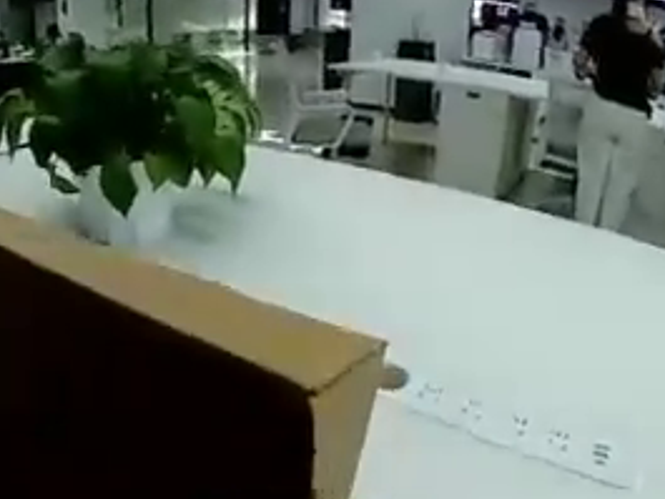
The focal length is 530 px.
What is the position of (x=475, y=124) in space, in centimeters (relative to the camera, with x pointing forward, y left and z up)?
(303.0, -85.5, 75.6)

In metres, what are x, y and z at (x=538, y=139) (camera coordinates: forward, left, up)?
(2.937, -1.222, 0.666)

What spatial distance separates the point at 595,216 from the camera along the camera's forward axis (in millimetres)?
2519

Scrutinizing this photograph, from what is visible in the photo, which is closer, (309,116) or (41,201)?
(41,201)

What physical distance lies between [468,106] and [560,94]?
587 millimetres

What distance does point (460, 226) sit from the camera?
0.834m

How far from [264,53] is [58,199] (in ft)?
16.368

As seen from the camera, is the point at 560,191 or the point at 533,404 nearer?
the point at 533,404

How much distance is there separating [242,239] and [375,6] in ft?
17.614

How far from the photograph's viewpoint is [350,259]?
0.702 m

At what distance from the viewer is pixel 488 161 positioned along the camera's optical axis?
3069 millimetres

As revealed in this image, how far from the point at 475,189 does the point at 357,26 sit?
3.154 metres

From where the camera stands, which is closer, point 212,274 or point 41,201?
point 212,274

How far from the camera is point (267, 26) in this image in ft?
18.135

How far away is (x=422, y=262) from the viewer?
0.706 meters

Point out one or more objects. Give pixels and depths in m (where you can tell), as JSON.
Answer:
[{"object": "potted plant", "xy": [136, 124], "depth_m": 0.608}, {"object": "lid", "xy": [96, 417]}, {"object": "power strip", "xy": [513, 427], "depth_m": 0.424}]

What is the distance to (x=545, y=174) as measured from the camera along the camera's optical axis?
2976mm

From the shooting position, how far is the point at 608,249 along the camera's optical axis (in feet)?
2.578
